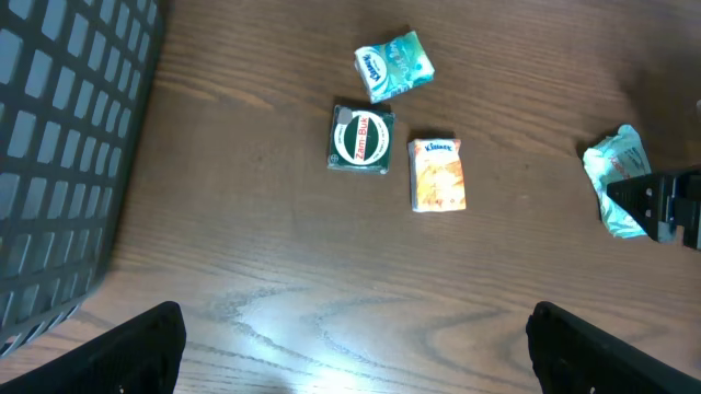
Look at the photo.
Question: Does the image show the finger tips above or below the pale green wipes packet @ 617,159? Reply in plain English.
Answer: In the image, the finger tips are below the pale green wipes packet @ 617,159.

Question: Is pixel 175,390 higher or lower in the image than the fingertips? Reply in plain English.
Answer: Pixel 175,390 is lower in the image.

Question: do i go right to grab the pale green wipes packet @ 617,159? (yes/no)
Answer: yes

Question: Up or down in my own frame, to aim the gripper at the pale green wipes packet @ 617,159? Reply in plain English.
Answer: In the gripper's frame, the vertical direction toward the pale green wipes packet @ 617,159 is down.

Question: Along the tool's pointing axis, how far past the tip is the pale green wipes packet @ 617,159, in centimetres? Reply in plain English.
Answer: Along the tool axis, the pale green wipes packet @ 617,159 sits beyond the tool tip by 30.0 centimetres.

